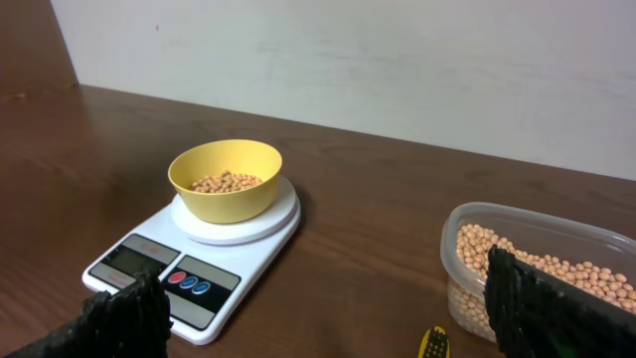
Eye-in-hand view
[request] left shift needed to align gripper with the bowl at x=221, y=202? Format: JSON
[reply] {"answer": true}
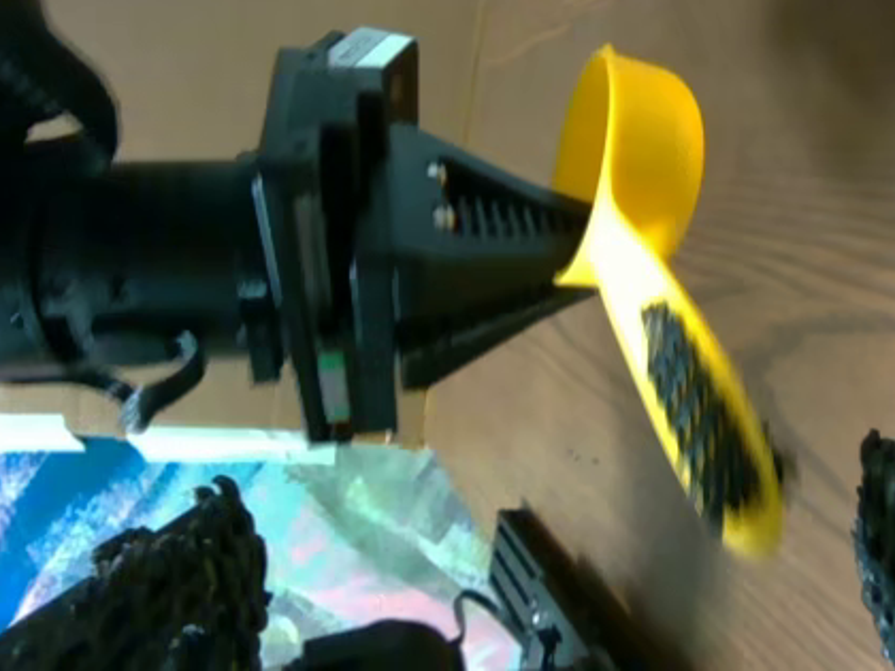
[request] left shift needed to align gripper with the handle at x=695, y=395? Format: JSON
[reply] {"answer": false}
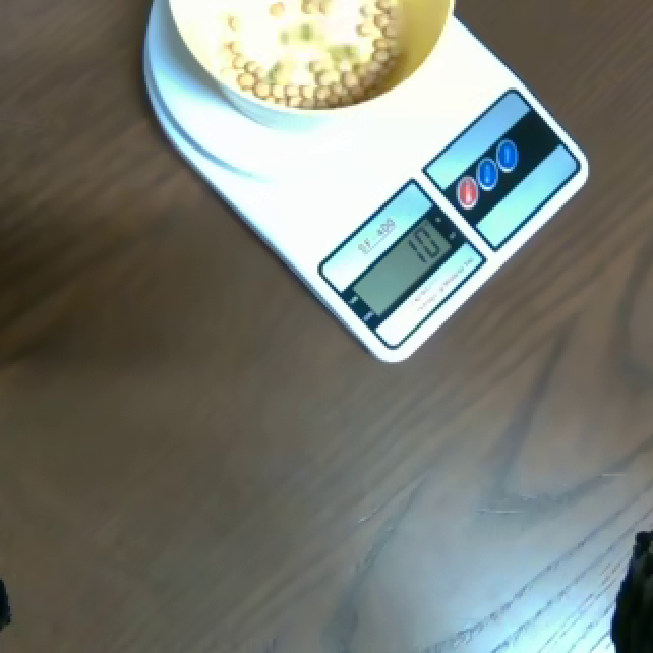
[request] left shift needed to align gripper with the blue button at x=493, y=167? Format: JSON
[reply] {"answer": false}
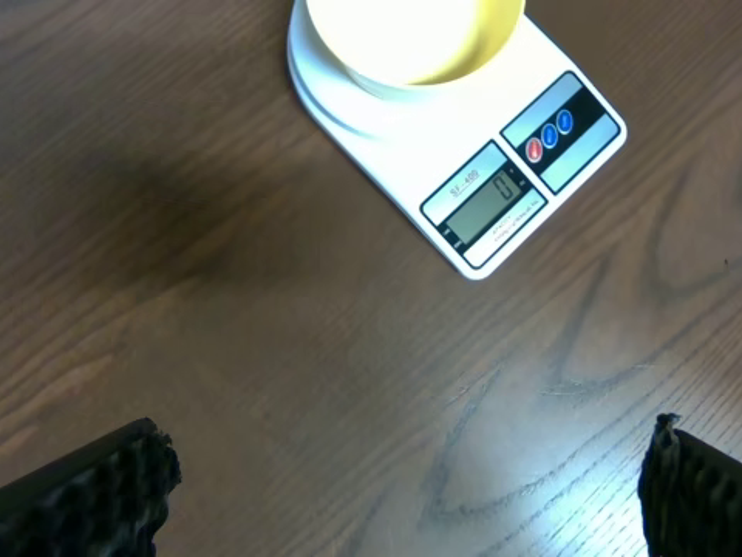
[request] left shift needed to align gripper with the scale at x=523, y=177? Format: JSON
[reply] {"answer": false}
